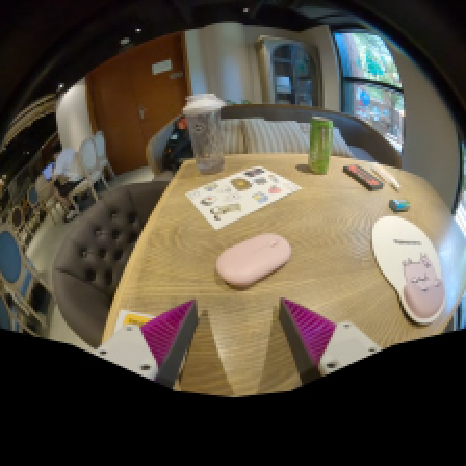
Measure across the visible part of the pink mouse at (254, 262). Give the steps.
Physical span ~ 5.7 cm
Opposite edges: (243, 241), (264, 278)
Apparent span = sqrt((264 - 243)**2 + (278 - 241)**2) = 43 px
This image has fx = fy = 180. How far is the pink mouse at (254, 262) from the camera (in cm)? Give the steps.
Distance = focal length * physical span / apparent span = 180 * 5.7 / 43 = 23.9 cm
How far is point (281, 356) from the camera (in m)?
0.15
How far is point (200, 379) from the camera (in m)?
0.14
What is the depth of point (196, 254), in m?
0.27
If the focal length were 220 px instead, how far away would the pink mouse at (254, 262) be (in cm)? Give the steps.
Distance = focal length * physical span / apparent span = 220 * 5.7 / 43 = 29.2 cm
